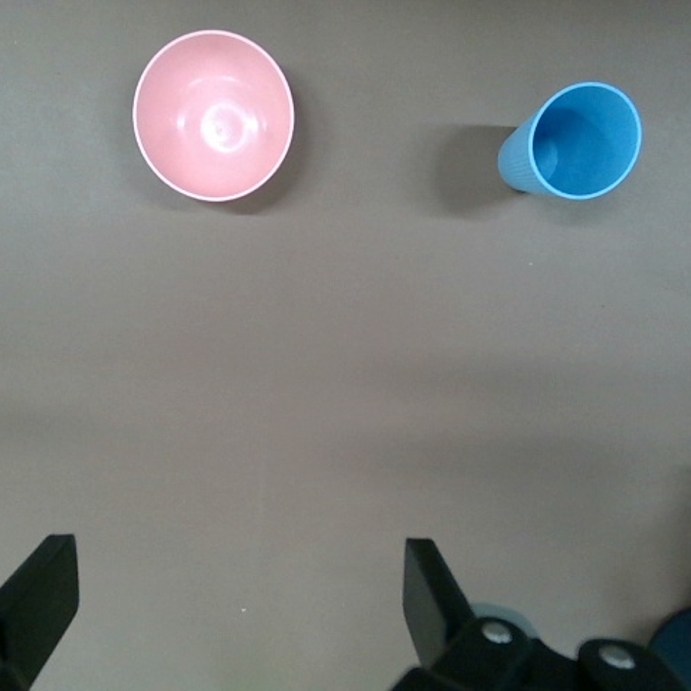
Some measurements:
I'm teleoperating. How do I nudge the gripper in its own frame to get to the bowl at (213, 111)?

4.8 centimetres left, 23.2 centimetres up and 36.6 centimetres forward.

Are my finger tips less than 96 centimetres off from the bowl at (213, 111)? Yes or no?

Yes.

